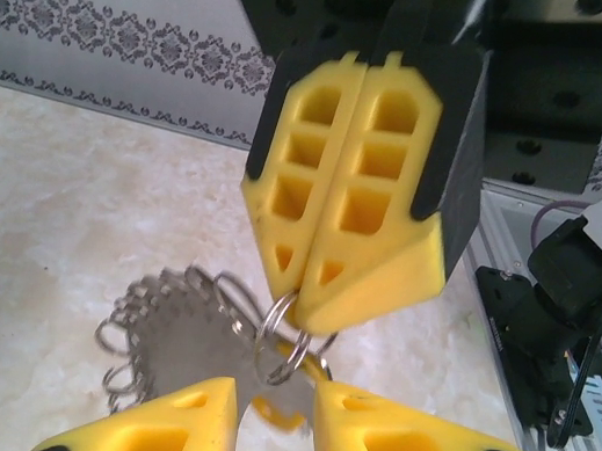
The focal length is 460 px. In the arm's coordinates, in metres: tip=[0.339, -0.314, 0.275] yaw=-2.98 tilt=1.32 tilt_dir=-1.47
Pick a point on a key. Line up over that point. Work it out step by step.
Key: at (278, 412)
Going straight down, the gripper lands: below the picture
Offset right in the picture ≈ 0.007 m
Offset up in the picture ≈ 0.014 m
Picture right, in the arm's axes = (cos(yaw), sin(yaw)) = (cos(-2.98), sin(-2.98)) = (-0.987, -0.161)
Picture up, in the arm's axes = (-sin(yaw), cos(yaw)) = (0.161, -0.987)
Move = offset right * picture right + offset up * picture up = 0.007 * (-0.987, -0.161) + 0.014 * (0.161, -0.987) = (-0.005, -0.015) m
Goal = tip + move = (0.339, -0.314) + (-0.005, -0.015) = (0.334, -0.329) m
Length of the move = sqrt((-0.005)^2 + (-0.015)^2) = 0.016 m
Lined up before the move (within 0.02 m)? 0.016 < 0.02, so yes
